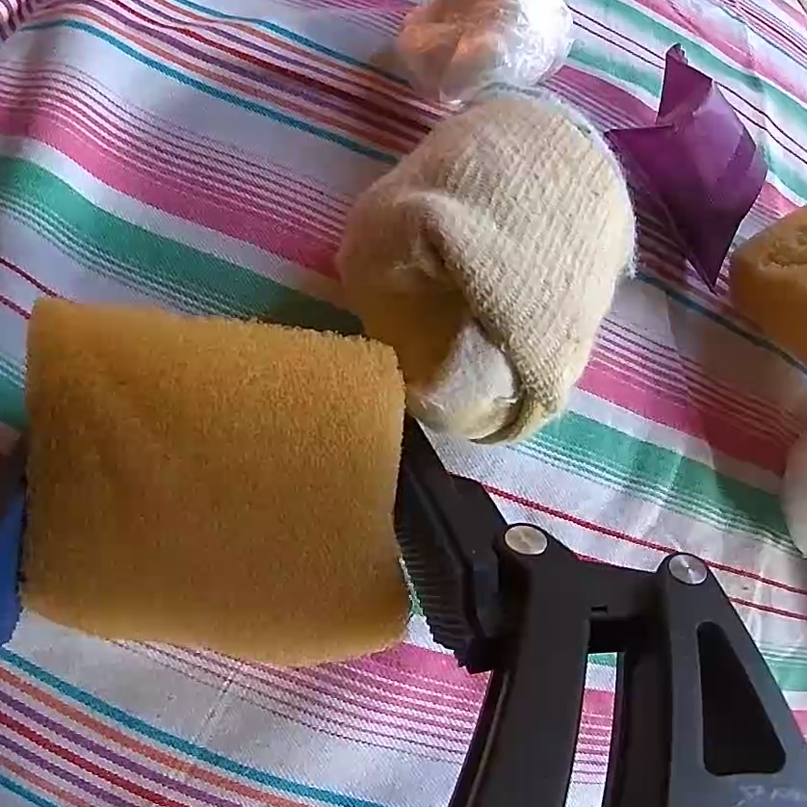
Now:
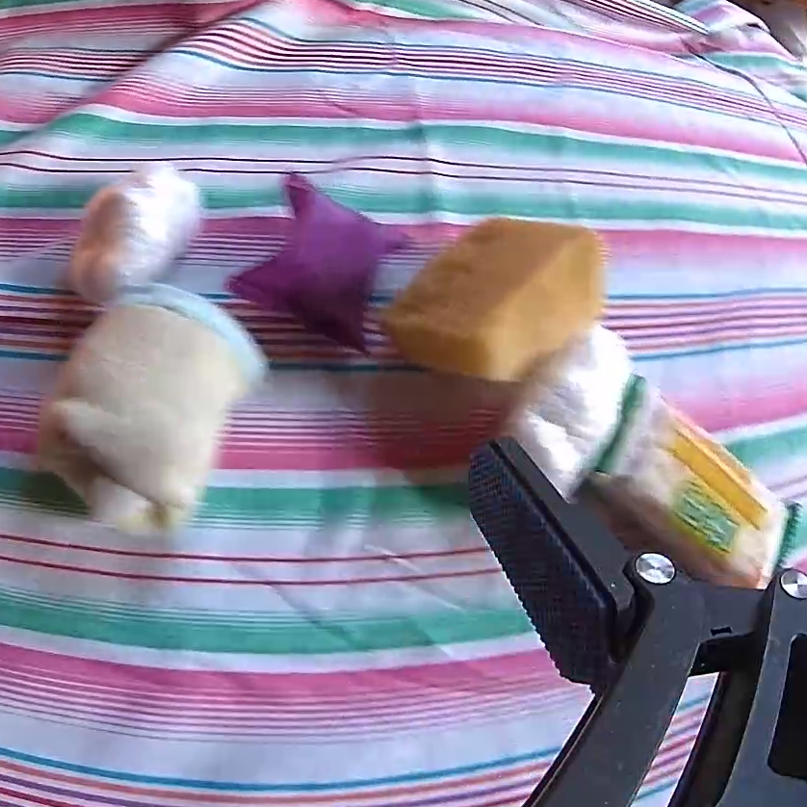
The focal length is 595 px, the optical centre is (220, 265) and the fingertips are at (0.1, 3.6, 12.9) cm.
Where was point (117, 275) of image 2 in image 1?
[493, 63]
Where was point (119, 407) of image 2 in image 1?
[515, 226]
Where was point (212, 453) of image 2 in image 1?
[591, 343]
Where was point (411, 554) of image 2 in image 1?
[693, 555]
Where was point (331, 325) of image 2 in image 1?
[696, 240]
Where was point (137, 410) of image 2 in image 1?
[537, 240]
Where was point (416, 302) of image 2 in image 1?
[780, 255]
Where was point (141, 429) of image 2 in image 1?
[540, 271]
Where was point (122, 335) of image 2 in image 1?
[522, 130]
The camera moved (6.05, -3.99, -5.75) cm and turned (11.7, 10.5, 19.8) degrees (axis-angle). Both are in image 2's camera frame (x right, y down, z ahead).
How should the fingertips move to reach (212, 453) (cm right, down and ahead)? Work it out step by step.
Match in image 1: (591, 343)
Lens distortion: too large to triangulate
Estimated depth ≈ 16.4 cm
Right of the camera ≈ -0.2 cm
Down from the camera ≈ 5.4 cm
From the fingertips = (right, down, depth) - fingertips = (-0.2, 5.4, 16.4) - (0.1, 3.6, 12.9) = (-0.3, 1.8, 3.5) cm
Would closing now pinch that exact spot? no
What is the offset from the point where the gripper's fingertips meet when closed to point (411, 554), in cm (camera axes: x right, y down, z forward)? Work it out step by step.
Match in image 1: (693, 555)
Lens distortion: too large to triangulate
Estimated depth ≈ 16.6 cm
Right of the camera ≈ 6.1 cm
Down from the camera ≈ 9.2 cm
From the fingertips = (right, down, depth) - fingertips = (6.1, 9.2, 16.6) - (0.1, 3.6, 12.9) = (6.0, 5.6, 3.7) cm
Would closing now pinch that exact spot? no
